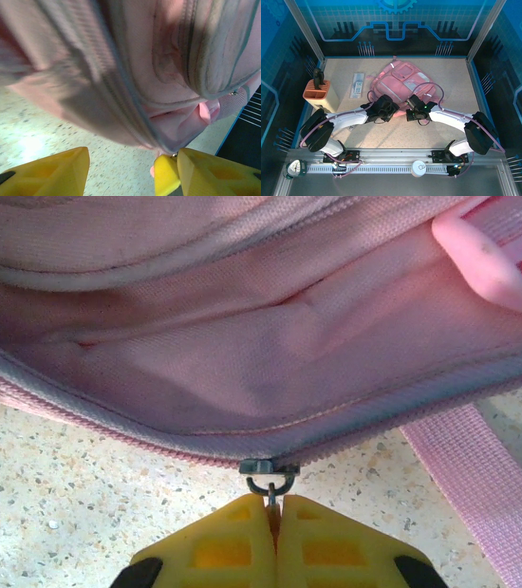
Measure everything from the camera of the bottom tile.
fingers to the pink strap seen at [499, 499] how far
(in millimetres)
My estimate: 79 mm.
From the wrist camera's point of view, how high or low is the pink buckle seen at [507, 251] relative to the gripper's aim, in millimetres?
It's 59 mm up.
Determine the left-right offset of the pink buckle seen at [507, 251] from the fingertips. (in millimetres)
62 mm to the right, roughly.
How far is the pink buckle seen at [507, 251] in front of your fingers, counting only the gripper's forward direction, in millimetres?
That'd be 36 mm.
